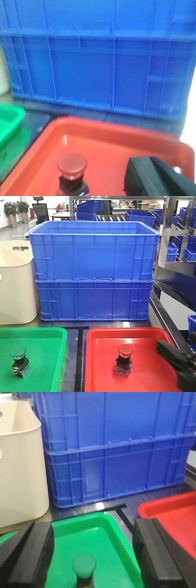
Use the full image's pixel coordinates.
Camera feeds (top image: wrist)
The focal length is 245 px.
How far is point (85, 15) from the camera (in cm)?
44.6
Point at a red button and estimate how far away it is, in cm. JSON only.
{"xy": [73, 183], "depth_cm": 31.4}
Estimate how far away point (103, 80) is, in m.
0.500
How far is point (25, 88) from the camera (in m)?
0.603
